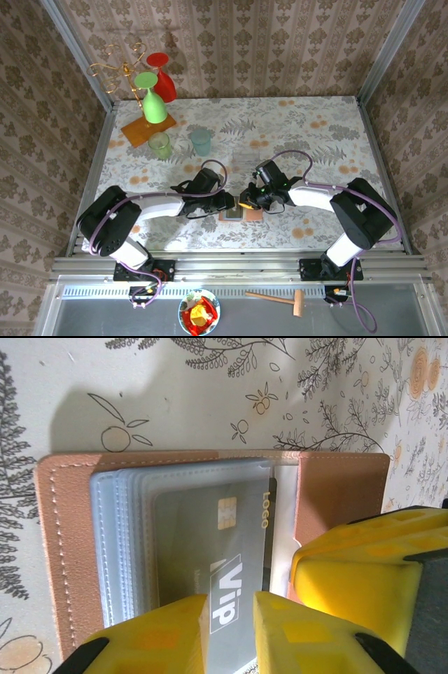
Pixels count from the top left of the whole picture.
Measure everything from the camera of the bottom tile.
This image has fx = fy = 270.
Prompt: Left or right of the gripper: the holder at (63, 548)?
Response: left

